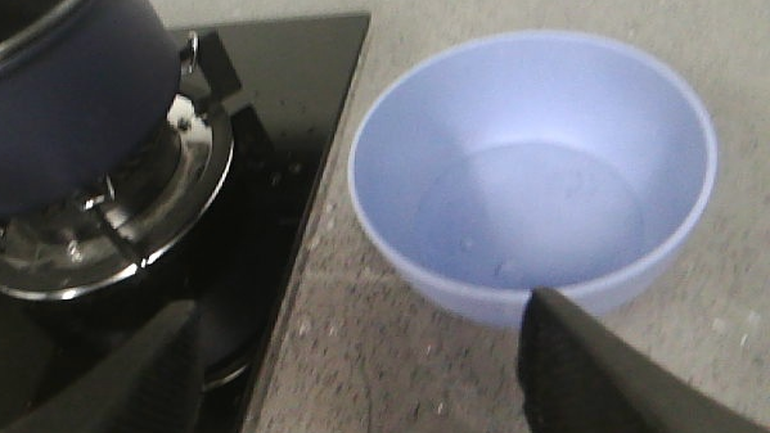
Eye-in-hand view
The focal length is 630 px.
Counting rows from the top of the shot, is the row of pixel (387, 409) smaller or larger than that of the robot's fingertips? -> The row number is larger for pixel (387, 409).
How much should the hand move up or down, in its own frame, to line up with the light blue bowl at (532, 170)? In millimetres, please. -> You'd move 45 millimetres down.
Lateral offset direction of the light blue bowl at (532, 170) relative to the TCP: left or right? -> The light blue bowl at (532, 170)? right.
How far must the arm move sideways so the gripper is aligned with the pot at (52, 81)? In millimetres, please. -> It's 137 millimetres left.
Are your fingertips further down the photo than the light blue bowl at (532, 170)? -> Yes.
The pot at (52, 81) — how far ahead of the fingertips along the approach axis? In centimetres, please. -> Roughly 18.1 centimetres ahead of the tips.
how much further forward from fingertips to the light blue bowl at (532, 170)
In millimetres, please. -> About 209 millimetres, forward only.
